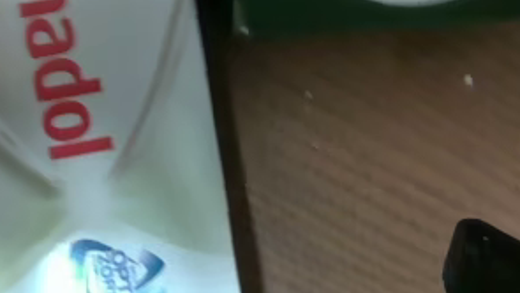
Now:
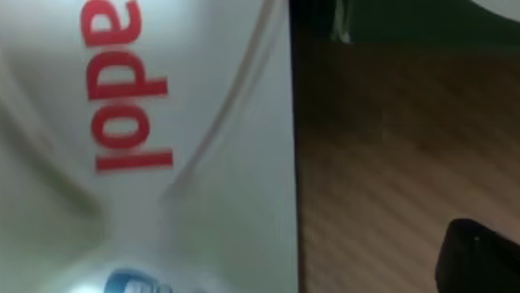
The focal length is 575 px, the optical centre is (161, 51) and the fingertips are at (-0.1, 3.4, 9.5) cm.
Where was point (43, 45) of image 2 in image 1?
out of view
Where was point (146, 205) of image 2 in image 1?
[95, 184]
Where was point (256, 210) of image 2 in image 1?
[188, 181]
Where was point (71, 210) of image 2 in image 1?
[34, 194]
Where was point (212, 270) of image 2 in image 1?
[157, 235]
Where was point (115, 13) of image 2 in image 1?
[52, 29]
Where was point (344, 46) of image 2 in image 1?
[246, 38]
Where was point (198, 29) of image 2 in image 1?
[120, 35]
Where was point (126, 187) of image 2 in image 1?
[77, 171]
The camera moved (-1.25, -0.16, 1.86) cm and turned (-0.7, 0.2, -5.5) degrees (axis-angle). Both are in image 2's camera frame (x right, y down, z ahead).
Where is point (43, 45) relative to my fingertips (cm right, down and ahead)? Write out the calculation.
Same point in image 1: out of view, so can't triangulate
Depth by eye: about 8.2 cm
Right of the camera = (x - centre x) * depth / focal length = (43 - 161) * 8.2 / 575 = -1.7 cm
Down from the camera = (y - centre y) * depth / focal length = (45 - 51) * 8.2 / 575 = -0.1 cm
From the fingertips = (right, down, depth) - fingertips = (-1.7, -0.1, 8.2) - (-0.1, 3.4, 9.5) = (-1.6, -3.5, -1.3) cm
Between the fingers? no
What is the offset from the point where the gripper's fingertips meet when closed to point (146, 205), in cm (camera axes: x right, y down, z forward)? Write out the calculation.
Same point in image 1: (95, 184)
Lens distortion: small
With the camera's turn undone = (95, 184) rotated by (0.7, -0.2, 5.5) degrees = (81, 170)
Disparity in x = 81 - 146 = -65 px
Pixels from centre = 81 - 161 = -80 px
Depth = (focal length * move right - pixels from centre * move ahead) / disparity = (575 * (-1.25) - (-80) * 1.86) / (-65) = (-718.75 - (-148.8)) / (-65) = -569.95 / (-65) = 8.8 cm
Right of the camera = (x - centre x) * depth / focal length = (146 - 161) * 8.8 / 575 = -0.2 cm
Down from the camera = (y - centre y) * depth / focal length = (205 - 51) * 8.8 / 575 = 2.4 cm
From the fingertips = (right, down, depth) - fingertips = (-0.2, 2.4, 8.8) - (-0.1, 3.4, 9.5) = (-0.1, -1.0, -0.7) cm
Between the fingers? maybe
